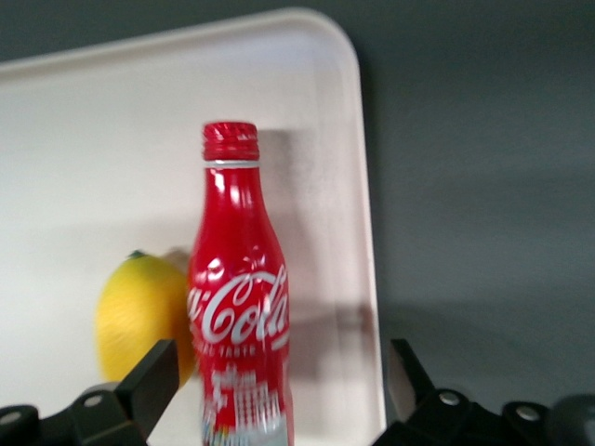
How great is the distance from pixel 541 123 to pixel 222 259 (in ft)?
0.600

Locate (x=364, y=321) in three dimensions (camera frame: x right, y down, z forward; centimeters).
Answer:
(3.8, 6.0, 21.8)

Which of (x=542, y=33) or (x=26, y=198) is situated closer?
(x=542, y=33)

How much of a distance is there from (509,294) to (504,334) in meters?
0.025

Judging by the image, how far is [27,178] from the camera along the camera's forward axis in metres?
0.242

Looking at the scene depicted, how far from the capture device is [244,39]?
208 millimetres

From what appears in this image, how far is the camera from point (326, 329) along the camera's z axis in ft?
0.729

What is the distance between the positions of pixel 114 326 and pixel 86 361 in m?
0.099

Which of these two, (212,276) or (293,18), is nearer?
(212,276)

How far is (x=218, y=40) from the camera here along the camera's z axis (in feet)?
0.691

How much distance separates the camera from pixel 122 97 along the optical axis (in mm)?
224

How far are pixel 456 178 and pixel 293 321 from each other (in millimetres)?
129

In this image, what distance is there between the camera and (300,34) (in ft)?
0.666

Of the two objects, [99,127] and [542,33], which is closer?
[542,33]

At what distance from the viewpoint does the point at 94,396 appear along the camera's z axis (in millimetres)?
97

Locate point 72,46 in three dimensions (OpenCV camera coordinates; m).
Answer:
(-0.146, -0.113, 0.226)

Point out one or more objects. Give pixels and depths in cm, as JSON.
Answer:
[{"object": "tray", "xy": [94, 139], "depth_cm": 23.1}, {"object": "bottle", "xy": [237, 279], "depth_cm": 16.4}]

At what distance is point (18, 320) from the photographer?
10.14 inches
